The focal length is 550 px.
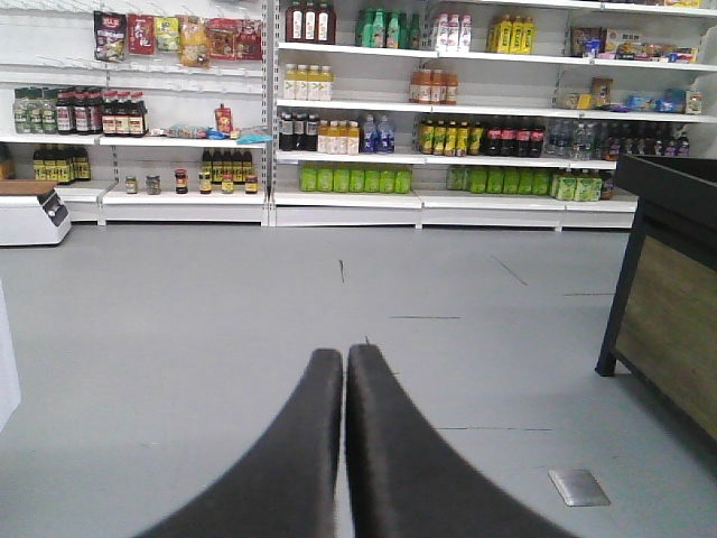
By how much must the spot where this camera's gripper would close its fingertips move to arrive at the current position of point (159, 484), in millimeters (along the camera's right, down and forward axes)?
(-455, 553, 1240)

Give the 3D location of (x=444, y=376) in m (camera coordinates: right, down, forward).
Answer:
(0.316, 0.425, 1.802)

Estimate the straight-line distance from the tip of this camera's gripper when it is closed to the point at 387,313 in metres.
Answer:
2.110

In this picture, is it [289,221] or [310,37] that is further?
[289,221]

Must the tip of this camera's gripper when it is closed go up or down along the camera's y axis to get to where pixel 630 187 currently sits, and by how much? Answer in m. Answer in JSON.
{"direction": "up", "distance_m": 0.200}

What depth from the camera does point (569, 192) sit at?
340.4 centimetres

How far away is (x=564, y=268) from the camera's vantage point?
2803 mm

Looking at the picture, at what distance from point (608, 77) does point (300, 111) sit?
190.8 cm

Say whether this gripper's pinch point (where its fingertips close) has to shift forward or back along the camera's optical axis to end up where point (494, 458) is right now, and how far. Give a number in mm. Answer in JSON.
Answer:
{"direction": "forward", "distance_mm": 1332}

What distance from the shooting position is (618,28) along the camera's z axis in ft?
10.979

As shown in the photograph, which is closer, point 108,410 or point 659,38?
point 108,410

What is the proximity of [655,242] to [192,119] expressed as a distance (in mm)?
2524

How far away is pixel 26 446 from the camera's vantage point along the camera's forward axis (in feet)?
4.795

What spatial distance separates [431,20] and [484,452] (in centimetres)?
251.7

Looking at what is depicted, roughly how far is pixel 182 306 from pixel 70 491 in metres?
1.005

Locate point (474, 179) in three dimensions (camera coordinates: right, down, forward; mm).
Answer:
(797, -406, 3463)

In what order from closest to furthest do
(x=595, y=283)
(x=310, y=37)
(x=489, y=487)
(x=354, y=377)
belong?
(x=489, y=487)
(x=354, y=377)
(x=595, y=283)
(x=310, y=37)

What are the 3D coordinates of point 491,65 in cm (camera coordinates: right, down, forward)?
(87.1, -108.2, 336.1)

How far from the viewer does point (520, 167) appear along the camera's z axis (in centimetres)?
346.8

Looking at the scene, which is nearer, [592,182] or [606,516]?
[606,516]

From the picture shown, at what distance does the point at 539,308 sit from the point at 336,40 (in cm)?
191.1

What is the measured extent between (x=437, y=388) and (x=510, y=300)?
0.801m

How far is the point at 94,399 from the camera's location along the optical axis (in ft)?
5.472

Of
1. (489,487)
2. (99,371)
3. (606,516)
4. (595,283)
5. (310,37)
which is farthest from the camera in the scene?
(310,37)

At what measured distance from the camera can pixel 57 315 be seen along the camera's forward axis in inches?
84.54

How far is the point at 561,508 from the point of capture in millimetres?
1313

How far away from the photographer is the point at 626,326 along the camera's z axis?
1.759m
